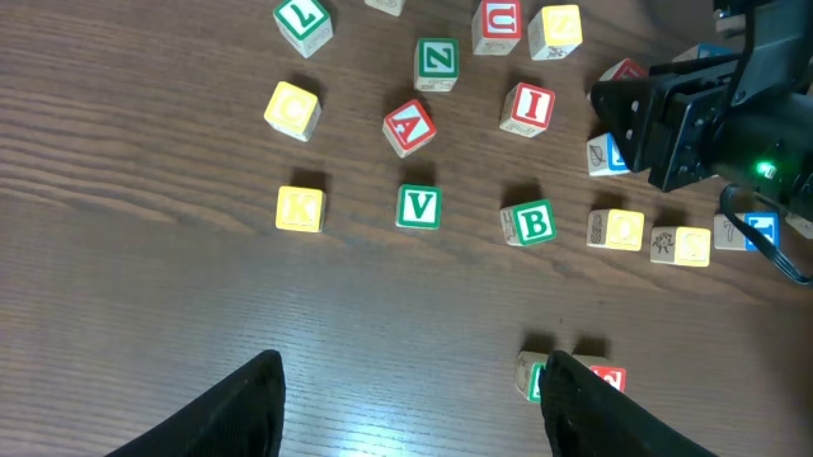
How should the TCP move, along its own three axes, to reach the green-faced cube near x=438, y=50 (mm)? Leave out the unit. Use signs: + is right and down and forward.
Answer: (22, -57, 261)
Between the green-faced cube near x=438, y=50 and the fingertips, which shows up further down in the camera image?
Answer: the fingertips
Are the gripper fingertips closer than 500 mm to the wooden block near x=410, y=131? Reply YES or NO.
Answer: YES
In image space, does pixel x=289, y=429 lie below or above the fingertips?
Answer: below
